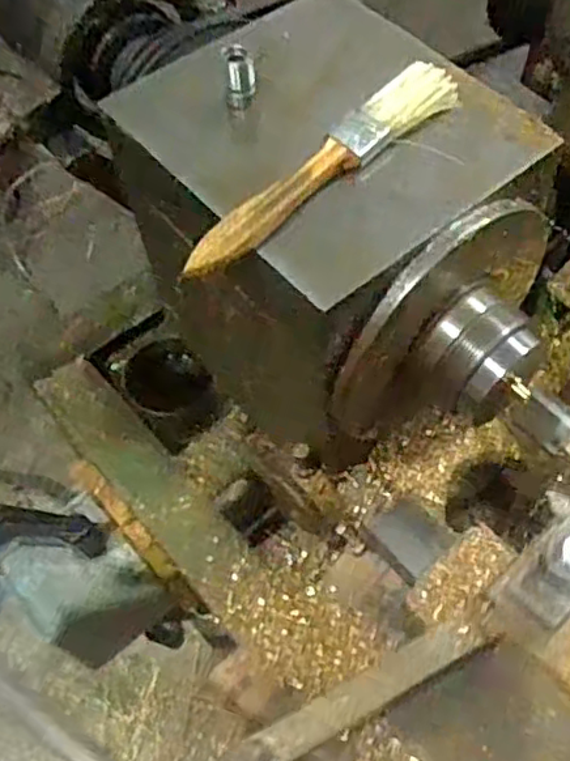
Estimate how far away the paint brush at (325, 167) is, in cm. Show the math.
Edge pixels: (183, 265), (451, 75)
True size across the view ≈ 14.9 cm
Size in pixels = √((451 - 183)² + (265 - 75)²) = 329 px
Focal length ≈ 760 px
Depth = focal length · true size / size in pixels = 760 · 14.9 / 329 = 34.4 cm
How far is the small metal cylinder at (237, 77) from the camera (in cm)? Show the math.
Edge pixels: (238, 44), (242, 111)
True size across the view ≈ 3.2 cm
Size in pixels = √((242 - 238)² + (111 - 44)²) = 67 px
Depth = focal length · true size / size in pixels = 760 · 3.2 / 67 = 36.3 cm
